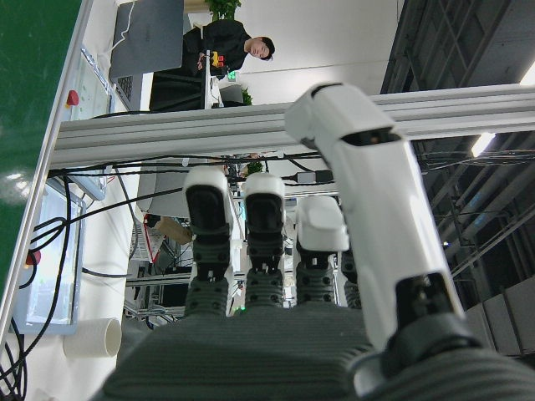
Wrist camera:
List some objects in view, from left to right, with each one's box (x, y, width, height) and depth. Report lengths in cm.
aluminum profile beam: [52, 84, 483, 84]; 49.2 cm
gray laptop: [109, 0, 75, 111]; 115.0 cm

